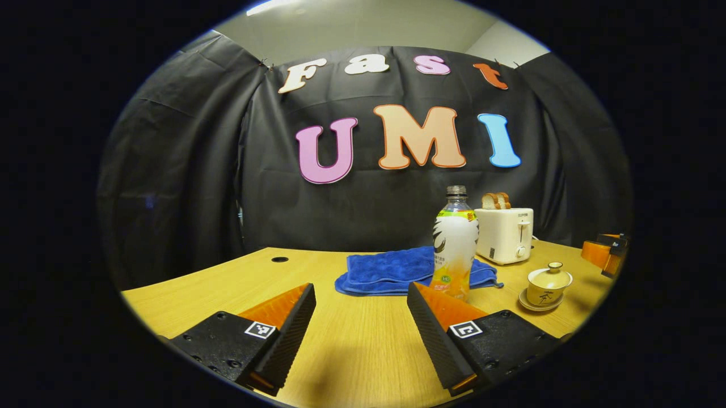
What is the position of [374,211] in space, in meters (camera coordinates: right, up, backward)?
(0.041, -0.020, -0.751)

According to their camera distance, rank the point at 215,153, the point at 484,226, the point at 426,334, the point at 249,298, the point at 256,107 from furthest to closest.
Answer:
the point at 256,107, the point at 215,153, the point at 484,226, the point at 249,298, the point at 426,334

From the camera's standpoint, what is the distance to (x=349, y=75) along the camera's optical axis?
79.2cm

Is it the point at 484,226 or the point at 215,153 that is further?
the point at 215,153

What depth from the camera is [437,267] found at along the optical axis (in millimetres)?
218

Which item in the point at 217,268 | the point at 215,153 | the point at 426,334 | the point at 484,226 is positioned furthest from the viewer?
the point at 215,153

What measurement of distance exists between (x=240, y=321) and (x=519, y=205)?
100.6 centimetres

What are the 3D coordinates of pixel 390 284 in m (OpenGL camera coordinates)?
(0.051, -0.168, -0.317)

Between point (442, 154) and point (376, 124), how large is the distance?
327 millimetres

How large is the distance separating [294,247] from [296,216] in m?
0.17

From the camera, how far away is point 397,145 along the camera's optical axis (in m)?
0.72

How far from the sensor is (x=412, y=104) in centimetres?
71.5

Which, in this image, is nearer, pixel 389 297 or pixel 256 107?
pixel 389 297

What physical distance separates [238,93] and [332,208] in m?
0.96

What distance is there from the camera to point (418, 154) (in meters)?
0.71

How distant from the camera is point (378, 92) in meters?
0.75

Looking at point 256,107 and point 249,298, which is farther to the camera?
point 256,107

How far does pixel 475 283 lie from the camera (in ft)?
0.91

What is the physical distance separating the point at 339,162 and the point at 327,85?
0.58 meters

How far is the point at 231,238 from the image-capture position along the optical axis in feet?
2.14

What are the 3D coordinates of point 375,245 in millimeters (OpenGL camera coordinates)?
(50, -184, -753)

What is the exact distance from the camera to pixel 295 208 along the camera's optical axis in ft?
2.62

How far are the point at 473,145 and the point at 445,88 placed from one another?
1.303 ft
